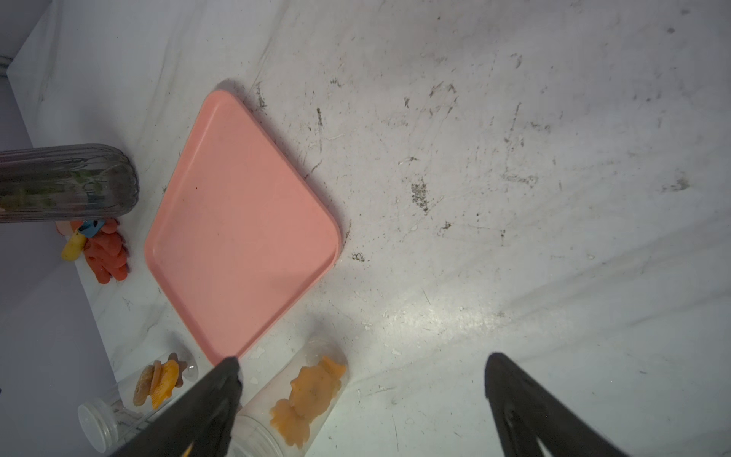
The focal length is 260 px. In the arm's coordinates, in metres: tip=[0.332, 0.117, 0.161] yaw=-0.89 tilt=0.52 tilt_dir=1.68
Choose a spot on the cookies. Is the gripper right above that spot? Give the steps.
Cookies: at (312, 396)
Going straight down, the gripper lands at: (435, 255)
Gap right in the image ≈ -0.098 m
Gap up in the image ≈ -0.130 m
Image right, in the arm's axes = (cos(yaw), sin(yaw)) = (cos(-0.89), sin(-0.89)) = (0.629, -0.777)
Image up, in the arm's axes = (-sin(yaw), cos(yaw)) = (0.777, 0.629)
Move = gap right × image right + gap up × image up = -0.098 × (0.629, -0.777) + (-0.130) × (0.777, 0.629) = (-0.163, -0.006) m
Target = tip + move = (0.332, 0.117) + (-0.163, -0.006) = (0.169, 0.111) m
Distance to move = √((-0.163)² + (-0.006)²) = 0.163 m
Lined up (within 0.02 m)? 0.163 ≥ 0.02, so no
